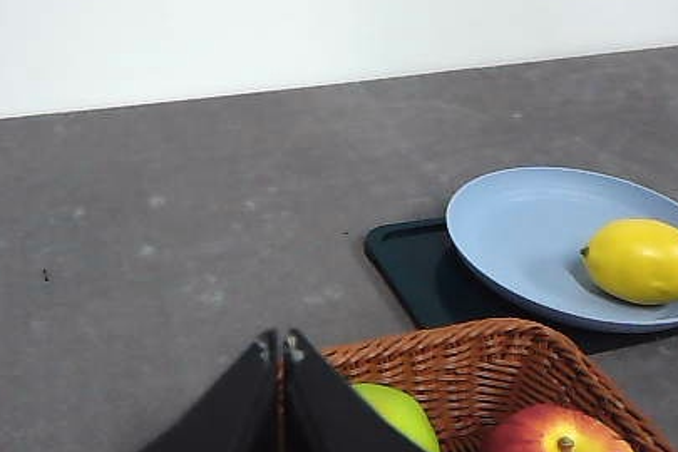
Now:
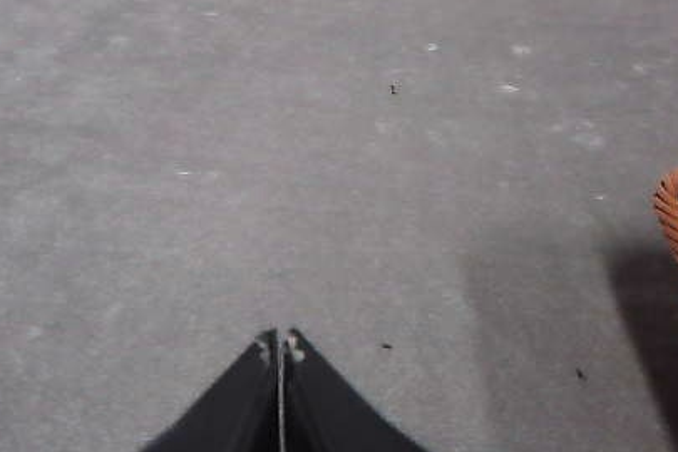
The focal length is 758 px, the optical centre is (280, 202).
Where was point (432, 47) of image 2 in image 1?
[79, 213]
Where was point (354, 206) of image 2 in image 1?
[16, 432]
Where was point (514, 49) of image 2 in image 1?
[151, 201]
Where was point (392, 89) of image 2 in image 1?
[44, 275]
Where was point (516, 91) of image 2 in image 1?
[154, 252]
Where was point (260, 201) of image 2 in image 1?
out of view
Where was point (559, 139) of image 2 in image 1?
[189, 302]
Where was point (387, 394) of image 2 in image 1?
out of view
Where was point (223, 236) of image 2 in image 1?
out of view
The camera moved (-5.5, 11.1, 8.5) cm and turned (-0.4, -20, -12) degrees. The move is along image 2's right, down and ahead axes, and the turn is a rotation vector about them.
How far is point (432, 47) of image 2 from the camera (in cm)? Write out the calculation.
In image 1: (79, 213)
Lens distortion: small
Without the rotation = (79, 213) rotated by (0.4, 20, 12) degrees = (349, 194)
Parallax in y = 194 − 47 = 147 px
Pixels from centre = 194 − 202 = -8 px
Depth = (focal length × move down − pixels from centre × move ahead) / parallax = (758 × 11.1 − (-8) × 8.5) / 147 = (8413.8 − (-68)) / 147 = 8481.8 / 147 = 57.7 cm
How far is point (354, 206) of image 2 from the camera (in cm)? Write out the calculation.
In image 1: (16, 432)
Lens distortion: small
Without the rotation = (16, 432) rotated by (0.4, 20, 12) degrees = (251, 382)
Parallax in y = 382 − 206 = 176 px
Pixels from centre = 382 − 202 = 180 px
Depth = (focal length × move down − pixels from centre × move ahead) / parallax = (758 × 11.1 − 180 × 8.5) / 176 = (8413.8 − 1530) / 176 = 6883.8 / 176 = 39.1 cm
